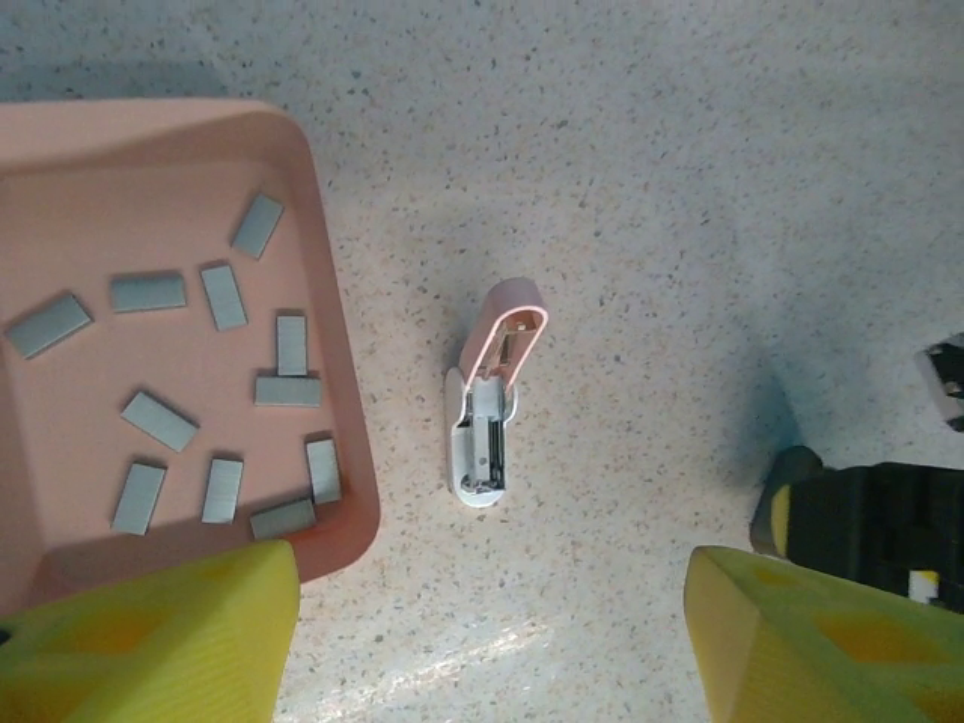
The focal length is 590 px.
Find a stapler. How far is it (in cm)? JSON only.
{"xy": [482, 437], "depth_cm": 26.7}
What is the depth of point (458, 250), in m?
0.288
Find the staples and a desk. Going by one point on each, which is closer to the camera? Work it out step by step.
Staples: at (158, 420), depth ≈ 23.3 cm
Desk: at (678, 228), depth ≈ 33.4 cm
Depths: 23.3 < 33.4
Closer: staples
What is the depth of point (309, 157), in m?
0.223
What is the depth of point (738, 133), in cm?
35.3
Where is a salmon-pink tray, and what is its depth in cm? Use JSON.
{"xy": [121, 164], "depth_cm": 23.4}
